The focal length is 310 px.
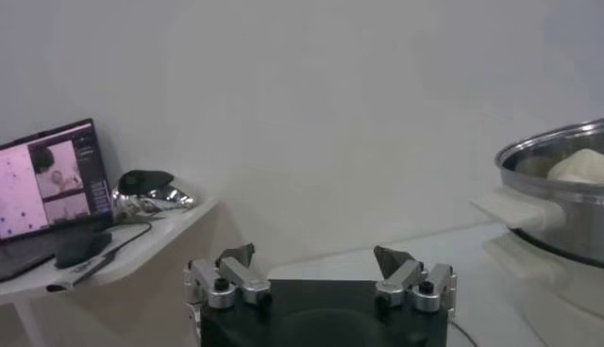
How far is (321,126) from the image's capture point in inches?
26.82

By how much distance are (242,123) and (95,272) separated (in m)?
0.402

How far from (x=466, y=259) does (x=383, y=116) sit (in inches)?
12.71

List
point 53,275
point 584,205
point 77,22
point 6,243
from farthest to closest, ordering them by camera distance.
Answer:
1. point 6,243
2. point 77,22
3. point 53,275
4. point 584,205

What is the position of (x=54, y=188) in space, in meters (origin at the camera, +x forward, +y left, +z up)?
(0.772, 0.627, -0.033)

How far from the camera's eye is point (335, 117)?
67.3 centimetres

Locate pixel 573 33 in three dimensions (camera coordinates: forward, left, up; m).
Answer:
(0.590, -0.517, 0.271)

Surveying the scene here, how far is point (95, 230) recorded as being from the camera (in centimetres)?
70.2

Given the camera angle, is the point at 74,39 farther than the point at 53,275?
Yes

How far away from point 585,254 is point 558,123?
48.8 centimetres

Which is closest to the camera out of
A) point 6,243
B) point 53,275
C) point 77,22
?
point 53,275

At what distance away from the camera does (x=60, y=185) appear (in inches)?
30.23

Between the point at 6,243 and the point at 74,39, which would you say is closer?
the point at 74,39

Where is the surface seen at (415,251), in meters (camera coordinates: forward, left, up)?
(0.643, -0.233, -0.159)

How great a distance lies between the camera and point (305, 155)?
2.291 ft

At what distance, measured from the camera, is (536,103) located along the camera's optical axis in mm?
621

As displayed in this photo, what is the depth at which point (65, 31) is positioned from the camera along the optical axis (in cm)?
71.0

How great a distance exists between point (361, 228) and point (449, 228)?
19.3 centimetres

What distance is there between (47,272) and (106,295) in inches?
16.99

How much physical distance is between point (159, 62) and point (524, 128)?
79.9 cm

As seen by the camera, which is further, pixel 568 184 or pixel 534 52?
pixel 534 52

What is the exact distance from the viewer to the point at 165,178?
0.696 metres

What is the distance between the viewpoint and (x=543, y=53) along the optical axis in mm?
603
